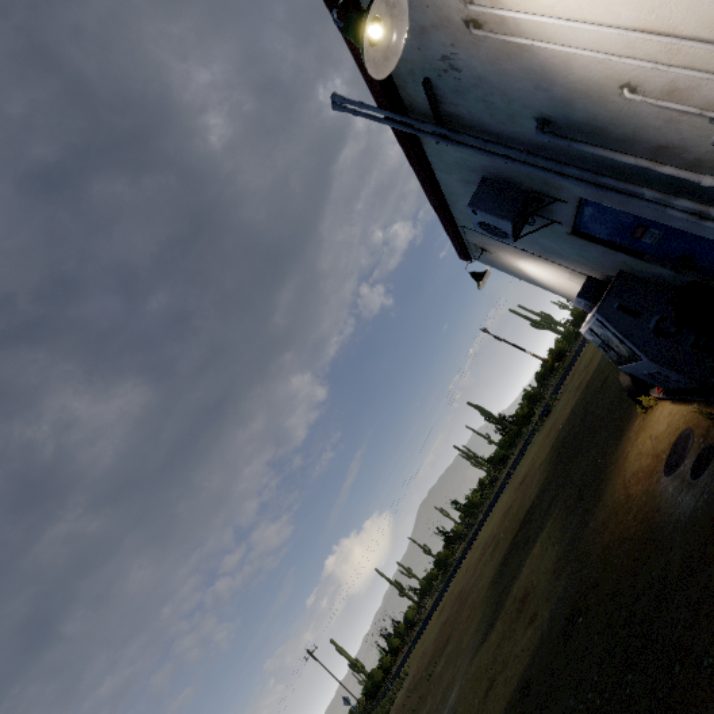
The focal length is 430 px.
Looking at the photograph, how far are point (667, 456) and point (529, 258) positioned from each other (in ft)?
11.3

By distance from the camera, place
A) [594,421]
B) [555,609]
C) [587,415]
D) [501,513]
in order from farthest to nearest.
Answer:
[501,513] → [587,415] → [594,421] → [555,609]

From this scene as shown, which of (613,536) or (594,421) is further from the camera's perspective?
(594,421)

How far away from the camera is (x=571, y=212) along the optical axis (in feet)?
15.7

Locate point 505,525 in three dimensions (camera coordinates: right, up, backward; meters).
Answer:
(6.92, -7.81, -21.09)

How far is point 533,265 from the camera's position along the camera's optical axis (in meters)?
7.53

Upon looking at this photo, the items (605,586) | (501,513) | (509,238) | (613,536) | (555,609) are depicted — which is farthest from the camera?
(501,513)

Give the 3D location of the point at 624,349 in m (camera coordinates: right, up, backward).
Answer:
(3.57, 0.13, -5.95)

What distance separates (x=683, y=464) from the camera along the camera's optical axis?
539cm

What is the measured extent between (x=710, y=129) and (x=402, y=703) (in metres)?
25.9

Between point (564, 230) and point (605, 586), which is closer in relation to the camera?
point (564, 230)

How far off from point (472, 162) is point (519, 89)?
1602 millimetres

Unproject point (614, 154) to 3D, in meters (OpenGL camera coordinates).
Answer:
(1.89, 1.50, -3.18)

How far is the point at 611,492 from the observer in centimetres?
776

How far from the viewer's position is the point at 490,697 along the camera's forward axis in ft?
29.8

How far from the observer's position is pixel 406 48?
3307 millimetres

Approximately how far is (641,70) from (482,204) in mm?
2344

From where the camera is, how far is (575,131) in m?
3.33

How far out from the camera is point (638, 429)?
8.01 metres

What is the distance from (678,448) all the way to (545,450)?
16.2 metres

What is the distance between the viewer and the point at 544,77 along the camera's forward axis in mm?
2912

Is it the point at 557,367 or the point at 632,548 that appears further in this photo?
the point at 557,367

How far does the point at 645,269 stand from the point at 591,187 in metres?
2.13
